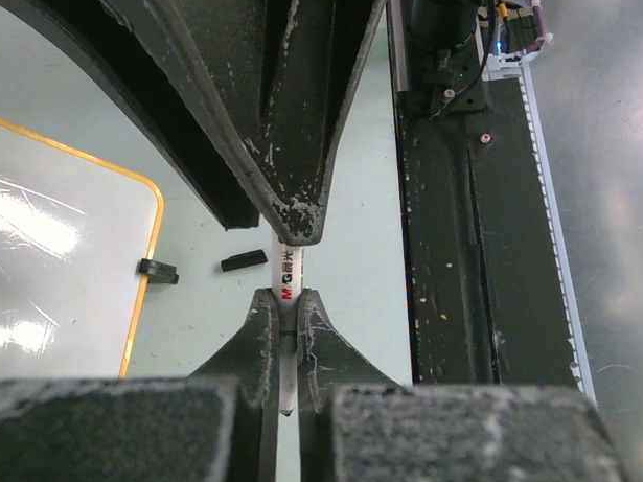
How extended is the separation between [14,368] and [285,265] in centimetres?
28.6

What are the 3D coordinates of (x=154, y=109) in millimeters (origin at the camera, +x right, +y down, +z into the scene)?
(-44, -35, 116)

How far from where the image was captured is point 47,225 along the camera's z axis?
0.338 m

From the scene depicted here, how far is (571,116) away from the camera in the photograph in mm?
433

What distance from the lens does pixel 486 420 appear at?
0.033 m

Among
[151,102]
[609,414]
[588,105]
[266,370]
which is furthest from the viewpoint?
[588,105]

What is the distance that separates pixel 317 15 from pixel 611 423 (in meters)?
0.364

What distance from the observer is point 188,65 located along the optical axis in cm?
9.0

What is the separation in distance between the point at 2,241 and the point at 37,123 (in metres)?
0.227

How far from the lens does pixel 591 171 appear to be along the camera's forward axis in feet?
1.352

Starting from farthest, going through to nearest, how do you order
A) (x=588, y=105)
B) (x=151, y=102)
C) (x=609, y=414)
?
(x=588, y=105) → (x=609, y=414) → (x=151, y=102)

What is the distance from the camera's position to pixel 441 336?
1.212 feet

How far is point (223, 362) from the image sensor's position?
0.275 feet

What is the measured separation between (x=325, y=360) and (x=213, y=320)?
1.058 ft

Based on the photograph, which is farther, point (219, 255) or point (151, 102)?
point (219, 255)

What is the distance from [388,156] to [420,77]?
8.9cm

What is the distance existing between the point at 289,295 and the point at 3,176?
1.008ft

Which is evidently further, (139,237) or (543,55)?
(543,55)

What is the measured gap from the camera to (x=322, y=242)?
0.409 metres

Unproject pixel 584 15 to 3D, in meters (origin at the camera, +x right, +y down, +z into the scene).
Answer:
(0.271, -0.233, 0.475)

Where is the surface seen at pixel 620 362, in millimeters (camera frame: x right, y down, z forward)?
(228, 93, 352)

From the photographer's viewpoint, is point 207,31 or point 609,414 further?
point 609,414

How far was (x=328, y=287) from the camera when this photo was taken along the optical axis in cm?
39.4
